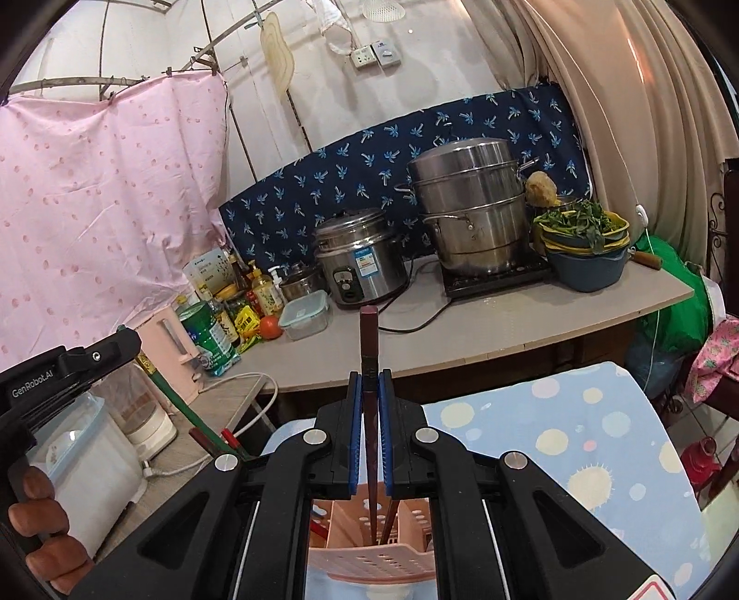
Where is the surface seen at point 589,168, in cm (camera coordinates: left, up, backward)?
(-72.6, 47.2, -65.6)

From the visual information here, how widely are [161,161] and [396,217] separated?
3.039 ft

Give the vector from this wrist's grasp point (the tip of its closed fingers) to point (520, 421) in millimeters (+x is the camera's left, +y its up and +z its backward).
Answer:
(-218, -126, -228)

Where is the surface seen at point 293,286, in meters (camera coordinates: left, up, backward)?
(0.281, 0.085, -1.012)

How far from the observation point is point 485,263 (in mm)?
643

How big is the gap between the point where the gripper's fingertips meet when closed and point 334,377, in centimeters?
47.3

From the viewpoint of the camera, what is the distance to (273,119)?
962mm

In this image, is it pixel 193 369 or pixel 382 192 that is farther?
pixel 382 192

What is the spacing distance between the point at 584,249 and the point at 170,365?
3.221ft

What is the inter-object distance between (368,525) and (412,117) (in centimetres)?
105.4

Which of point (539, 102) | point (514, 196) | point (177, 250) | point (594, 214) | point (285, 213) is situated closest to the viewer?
point (594, 214)

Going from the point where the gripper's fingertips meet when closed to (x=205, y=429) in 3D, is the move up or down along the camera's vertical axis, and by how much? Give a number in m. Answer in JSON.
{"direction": "down", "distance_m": 0.066}

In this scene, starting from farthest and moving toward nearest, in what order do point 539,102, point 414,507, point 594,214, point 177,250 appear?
point 177,250 > point 539,102 > point 594,214 > point 414,507

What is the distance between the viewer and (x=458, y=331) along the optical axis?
581 millimetres

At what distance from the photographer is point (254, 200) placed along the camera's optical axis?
1.036 meters

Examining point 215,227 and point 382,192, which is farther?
point 215,227

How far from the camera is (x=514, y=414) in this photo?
37.3 centimetres

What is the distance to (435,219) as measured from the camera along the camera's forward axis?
0.642 metres

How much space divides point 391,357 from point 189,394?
1.733ft

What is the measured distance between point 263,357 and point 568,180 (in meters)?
1.109

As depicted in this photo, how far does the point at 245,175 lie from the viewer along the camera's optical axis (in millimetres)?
1089

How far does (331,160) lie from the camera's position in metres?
0.918

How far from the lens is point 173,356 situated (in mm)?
593

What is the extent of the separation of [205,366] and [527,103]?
4.414 ft

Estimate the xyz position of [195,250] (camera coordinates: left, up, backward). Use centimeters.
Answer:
(70.9, 24.1, -97.8)

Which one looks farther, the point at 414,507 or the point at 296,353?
the point at 296,353

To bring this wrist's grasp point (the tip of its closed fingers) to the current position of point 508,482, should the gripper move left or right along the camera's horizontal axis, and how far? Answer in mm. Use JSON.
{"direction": "right", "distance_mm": 31}
